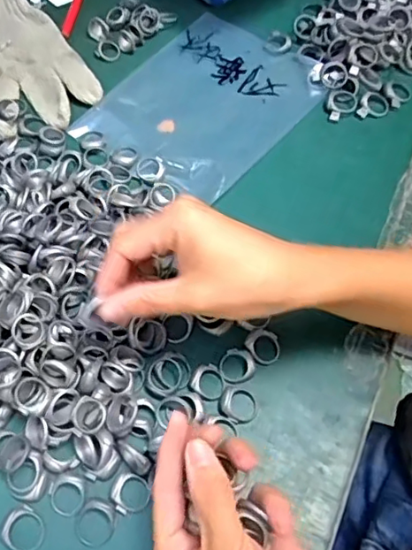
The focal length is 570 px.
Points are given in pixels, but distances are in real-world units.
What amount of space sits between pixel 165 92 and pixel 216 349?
0.243 m

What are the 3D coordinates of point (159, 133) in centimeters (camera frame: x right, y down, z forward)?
(-4.1, -12.1, 47.6)

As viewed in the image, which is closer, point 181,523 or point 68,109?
point 181,523

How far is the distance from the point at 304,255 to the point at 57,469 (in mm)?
192

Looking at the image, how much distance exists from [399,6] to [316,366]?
0.360 meters

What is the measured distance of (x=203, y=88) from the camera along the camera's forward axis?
50.7 centimetres

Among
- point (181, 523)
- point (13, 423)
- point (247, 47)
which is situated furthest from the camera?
point (247, 47)

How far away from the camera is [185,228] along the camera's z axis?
0.297 metres

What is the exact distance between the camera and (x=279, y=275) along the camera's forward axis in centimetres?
30.8

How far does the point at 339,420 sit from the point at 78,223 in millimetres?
217

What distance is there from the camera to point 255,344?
389 mm

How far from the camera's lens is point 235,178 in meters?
0.447

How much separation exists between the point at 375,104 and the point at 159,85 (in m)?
0.187

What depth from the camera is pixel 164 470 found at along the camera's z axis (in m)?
0.295

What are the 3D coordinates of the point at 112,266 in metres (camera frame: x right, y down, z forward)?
(-0.053, -0.005, 0.312)

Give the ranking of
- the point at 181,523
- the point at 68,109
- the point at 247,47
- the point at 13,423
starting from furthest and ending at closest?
the point at 247,47, the point at 68,109, the point at 13,423, the point at 181,523

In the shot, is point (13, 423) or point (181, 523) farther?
point (13, 423)

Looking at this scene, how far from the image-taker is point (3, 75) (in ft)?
1.575

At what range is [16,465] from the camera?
0.333 m

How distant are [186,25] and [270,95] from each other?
118 millimetres

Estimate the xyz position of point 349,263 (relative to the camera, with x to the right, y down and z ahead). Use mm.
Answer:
(77, -8, 331)

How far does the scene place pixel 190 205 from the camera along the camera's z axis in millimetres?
301
